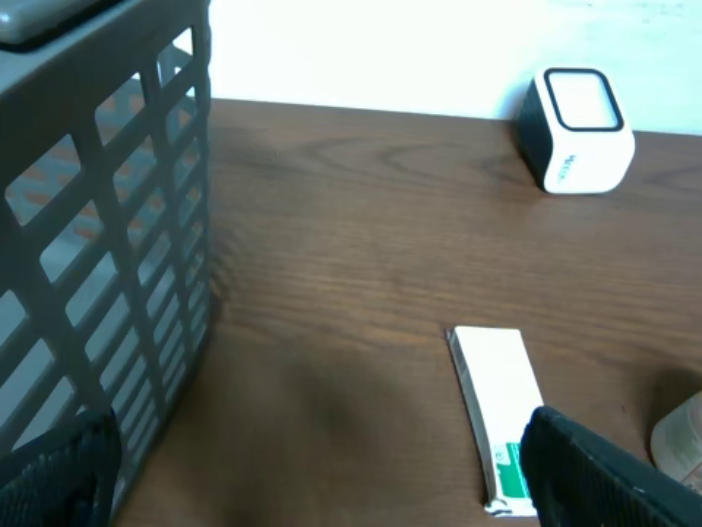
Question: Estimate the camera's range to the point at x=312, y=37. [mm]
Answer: 538 mm

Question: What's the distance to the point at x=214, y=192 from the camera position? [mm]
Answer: 464 mm

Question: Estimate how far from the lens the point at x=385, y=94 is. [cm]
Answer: 58.7 cm

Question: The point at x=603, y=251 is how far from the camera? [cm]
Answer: 46.3 cm

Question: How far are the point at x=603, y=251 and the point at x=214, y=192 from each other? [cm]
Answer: 37.8 cm

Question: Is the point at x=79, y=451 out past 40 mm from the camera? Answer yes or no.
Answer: Yes

